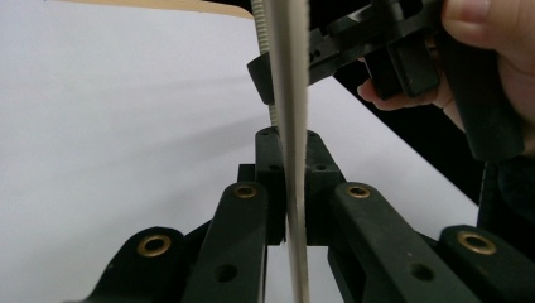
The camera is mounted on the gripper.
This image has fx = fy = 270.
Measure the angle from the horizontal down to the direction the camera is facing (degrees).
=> approximately 40 degrees
